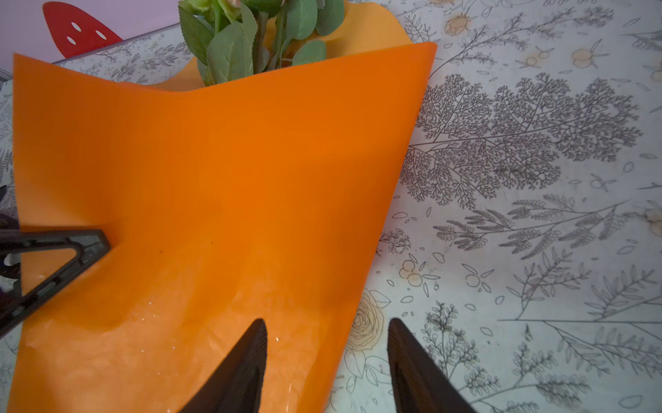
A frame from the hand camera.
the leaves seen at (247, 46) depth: 8 in
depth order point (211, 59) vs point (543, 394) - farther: point (211, 59)
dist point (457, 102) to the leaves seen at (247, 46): 7 in
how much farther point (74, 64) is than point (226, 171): 9 in
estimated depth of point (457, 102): 7 in
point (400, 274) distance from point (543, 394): 4 in
